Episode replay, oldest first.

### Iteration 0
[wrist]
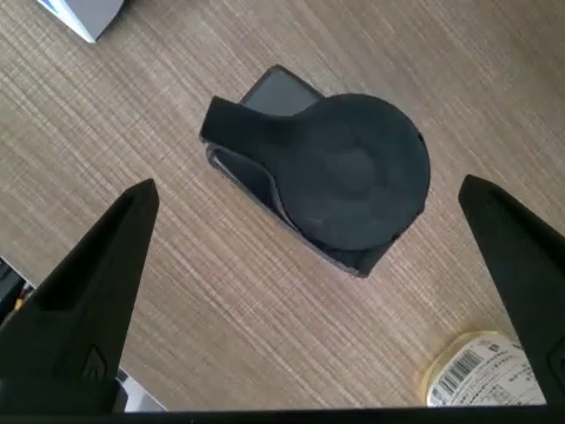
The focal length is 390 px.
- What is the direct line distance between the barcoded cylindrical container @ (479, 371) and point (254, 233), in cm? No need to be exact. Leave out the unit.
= 14
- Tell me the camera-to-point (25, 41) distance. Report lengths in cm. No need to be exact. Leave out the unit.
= 20

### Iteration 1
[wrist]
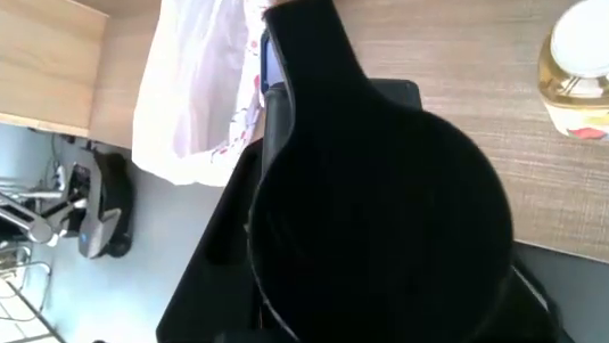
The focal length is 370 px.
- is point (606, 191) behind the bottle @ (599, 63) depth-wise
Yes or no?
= Yes
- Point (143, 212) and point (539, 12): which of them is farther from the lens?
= point (143, 212)
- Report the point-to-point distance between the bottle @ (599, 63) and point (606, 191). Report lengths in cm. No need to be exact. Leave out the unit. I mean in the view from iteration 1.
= 19
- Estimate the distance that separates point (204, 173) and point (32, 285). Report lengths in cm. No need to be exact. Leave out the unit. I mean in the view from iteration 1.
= 317

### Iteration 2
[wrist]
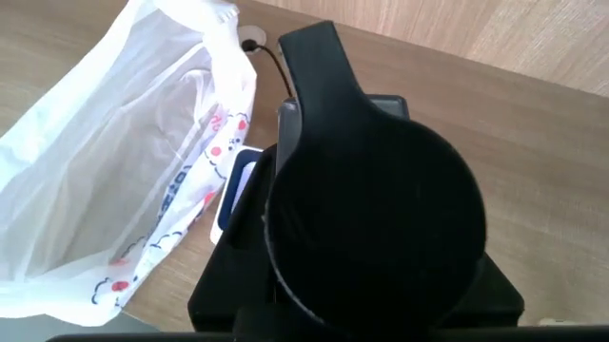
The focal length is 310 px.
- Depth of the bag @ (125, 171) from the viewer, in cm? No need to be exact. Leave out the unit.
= 41
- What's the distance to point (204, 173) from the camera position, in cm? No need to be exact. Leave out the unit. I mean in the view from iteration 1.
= 62
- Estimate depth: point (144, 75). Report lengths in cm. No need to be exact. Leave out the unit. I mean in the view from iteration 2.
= 39
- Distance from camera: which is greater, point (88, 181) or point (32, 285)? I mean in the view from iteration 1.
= point (32, 285)
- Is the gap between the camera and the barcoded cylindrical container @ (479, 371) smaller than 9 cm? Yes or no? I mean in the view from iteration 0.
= No
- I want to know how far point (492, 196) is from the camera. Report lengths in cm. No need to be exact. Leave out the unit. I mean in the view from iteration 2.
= 39
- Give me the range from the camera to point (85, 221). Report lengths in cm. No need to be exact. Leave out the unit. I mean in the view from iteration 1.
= 206
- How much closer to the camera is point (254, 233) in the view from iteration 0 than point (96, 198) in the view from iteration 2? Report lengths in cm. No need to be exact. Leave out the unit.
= 17
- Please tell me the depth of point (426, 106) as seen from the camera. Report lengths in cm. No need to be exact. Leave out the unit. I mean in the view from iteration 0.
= 23
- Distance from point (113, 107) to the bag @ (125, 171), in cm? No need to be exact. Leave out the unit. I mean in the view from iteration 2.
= 8
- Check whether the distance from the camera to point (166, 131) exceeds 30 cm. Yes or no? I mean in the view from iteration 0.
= No
